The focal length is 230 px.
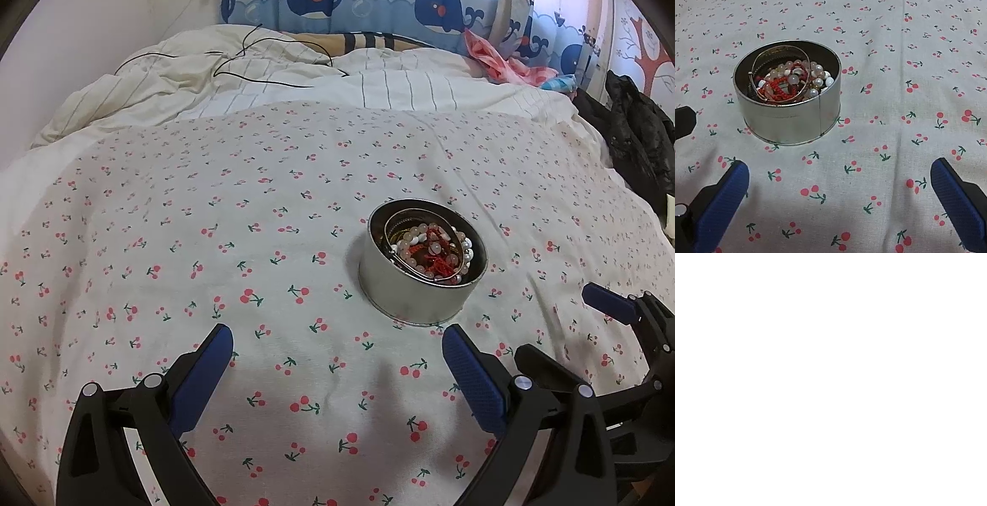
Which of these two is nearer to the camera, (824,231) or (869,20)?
(824,231)

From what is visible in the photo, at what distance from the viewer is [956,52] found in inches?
9.39

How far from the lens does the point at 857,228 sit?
0.451 ft

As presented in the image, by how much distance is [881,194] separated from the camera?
0.147m

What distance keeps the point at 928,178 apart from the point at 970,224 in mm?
83

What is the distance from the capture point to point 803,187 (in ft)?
0.517

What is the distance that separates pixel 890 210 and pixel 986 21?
0.342 metres

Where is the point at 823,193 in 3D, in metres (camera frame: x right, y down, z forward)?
(-0.006, 0.048, 0.154)

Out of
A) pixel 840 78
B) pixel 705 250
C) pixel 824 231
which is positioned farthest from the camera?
pixel 840 78

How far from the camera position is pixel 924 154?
0.499ft

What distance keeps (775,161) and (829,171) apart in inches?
1.74

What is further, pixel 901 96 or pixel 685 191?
pixel 901 96

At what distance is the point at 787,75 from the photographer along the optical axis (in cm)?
20.0

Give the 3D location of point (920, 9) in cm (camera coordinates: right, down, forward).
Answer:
(14.0, -18.1, 29.7)

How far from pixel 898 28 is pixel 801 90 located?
182 mm

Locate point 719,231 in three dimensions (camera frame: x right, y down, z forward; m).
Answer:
(-0.042, 0.041, 0.070)

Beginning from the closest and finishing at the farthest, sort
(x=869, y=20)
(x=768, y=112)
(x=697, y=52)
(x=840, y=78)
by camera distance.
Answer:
(x=768, y=112) < (x=840, y=78) < (x=697, y=52) < (x=869, y=20)

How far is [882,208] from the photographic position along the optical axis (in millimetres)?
142

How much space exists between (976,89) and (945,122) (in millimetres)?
56

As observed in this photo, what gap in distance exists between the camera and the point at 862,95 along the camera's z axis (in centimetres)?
21.5

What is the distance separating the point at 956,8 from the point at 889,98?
9.68 inches

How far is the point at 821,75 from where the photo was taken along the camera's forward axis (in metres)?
0.185

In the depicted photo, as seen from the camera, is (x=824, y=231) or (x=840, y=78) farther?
(x=840, y=78)
